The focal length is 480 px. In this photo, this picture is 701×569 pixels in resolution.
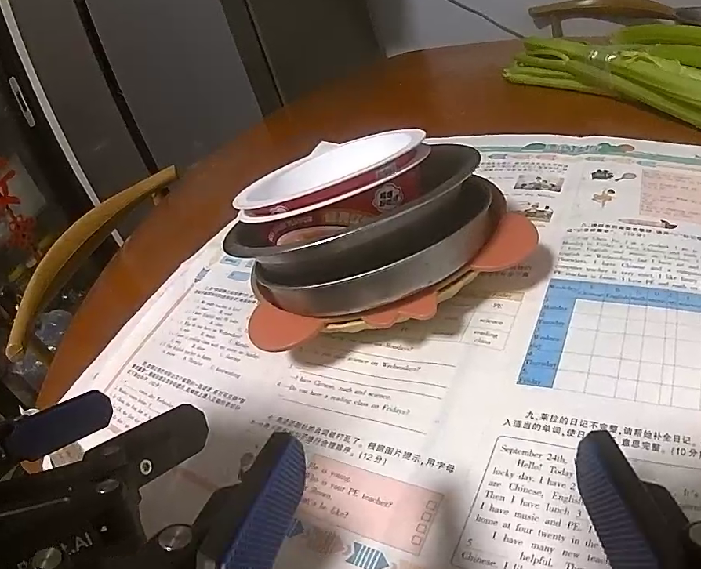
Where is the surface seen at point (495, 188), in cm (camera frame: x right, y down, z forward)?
(8.1, -5.6, 26.3)

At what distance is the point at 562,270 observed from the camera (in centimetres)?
24.9

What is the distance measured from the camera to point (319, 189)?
21.2 cm

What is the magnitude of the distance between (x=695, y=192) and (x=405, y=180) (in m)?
0.213

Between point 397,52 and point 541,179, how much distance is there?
1339 millimetres

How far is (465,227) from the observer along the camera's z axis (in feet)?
0.727

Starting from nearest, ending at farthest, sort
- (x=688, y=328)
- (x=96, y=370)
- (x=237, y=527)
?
1. (x=237, y=527)
2. (x=688, y=328)
3. (x=96, y=370)

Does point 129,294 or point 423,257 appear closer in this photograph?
point 423,257

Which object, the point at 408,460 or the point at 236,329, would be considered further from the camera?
the point at 236,329

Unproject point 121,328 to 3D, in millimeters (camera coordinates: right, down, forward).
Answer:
(-193, 33, 369)

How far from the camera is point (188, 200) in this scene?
21.24 inches

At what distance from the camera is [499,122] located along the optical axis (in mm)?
435

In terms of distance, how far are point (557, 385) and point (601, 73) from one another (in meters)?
0.374

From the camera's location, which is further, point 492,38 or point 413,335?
point 492,38

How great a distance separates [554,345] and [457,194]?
0.086 m

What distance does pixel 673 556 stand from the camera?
58 millimetres

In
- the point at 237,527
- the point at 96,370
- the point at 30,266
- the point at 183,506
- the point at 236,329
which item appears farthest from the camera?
the point at 30,266

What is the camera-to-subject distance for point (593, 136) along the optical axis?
1.180 feet

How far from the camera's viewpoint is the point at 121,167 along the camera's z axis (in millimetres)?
1396

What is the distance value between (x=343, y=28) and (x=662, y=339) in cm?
134.7

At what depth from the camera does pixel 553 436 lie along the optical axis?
0.578ft

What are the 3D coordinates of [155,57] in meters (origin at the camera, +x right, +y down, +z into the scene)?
(-0.506, -0.557, 1.036)

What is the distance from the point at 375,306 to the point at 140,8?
113.0 cm
